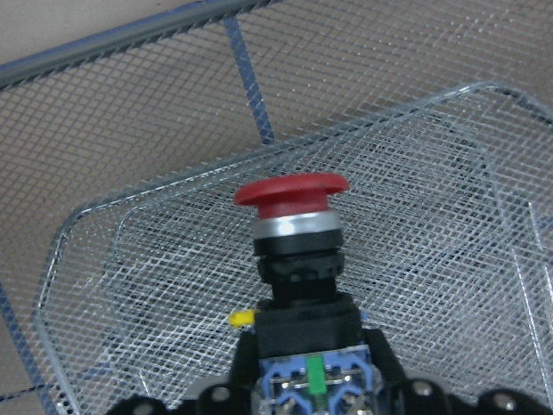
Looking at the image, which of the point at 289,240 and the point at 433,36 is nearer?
the point at 289,240

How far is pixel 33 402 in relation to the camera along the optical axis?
343mm

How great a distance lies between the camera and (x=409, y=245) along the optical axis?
308mm

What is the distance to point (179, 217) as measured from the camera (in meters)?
0.318

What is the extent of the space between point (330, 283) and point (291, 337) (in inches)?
0.95

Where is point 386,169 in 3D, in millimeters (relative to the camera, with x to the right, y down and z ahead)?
(83, -28, 311)

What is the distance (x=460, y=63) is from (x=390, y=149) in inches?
3.27

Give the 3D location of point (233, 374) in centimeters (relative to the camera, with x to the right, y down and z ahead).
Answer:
(-1.4, 5.4, 13.4)

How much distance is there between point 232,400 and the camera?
0.383 feet

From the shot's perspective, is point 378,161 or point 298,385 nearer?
point 298,385

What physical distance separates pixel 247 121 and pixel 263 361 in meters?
0.207

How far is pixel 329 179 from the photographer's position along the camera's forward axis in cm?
15.4

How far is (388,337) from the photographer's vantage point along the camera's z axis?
0.308m

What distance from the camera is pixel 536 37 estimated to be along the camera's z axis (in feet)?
1.013

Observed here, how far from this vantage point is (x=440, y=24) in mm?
306

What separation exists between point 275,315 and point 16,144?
0.271 metres

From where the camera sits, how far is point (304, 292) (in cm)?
15.0

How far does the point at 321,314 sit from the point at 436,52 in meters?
0.247

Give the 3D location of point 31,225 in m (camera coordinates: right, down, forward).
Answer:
(-0.190, 0.014, 0.322)

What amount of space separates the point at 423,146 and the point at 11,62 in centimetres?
31.2
